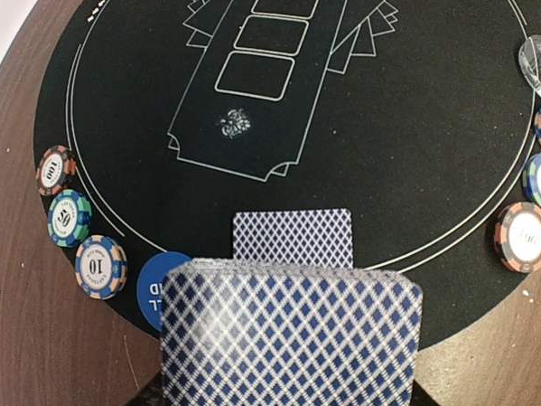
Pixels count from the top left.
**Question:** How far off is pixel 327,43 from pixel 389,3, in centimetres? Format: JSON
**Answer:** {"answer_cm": 6}

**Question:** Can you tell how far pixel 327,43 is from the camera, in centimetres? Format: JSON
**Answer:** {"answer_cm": 18}

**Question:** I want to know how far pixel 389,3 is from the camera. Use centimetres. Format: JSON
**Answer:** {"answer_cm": 18}

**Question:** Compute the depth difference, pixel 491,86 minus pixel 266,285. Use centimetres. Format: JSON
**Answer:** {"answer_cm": 9}

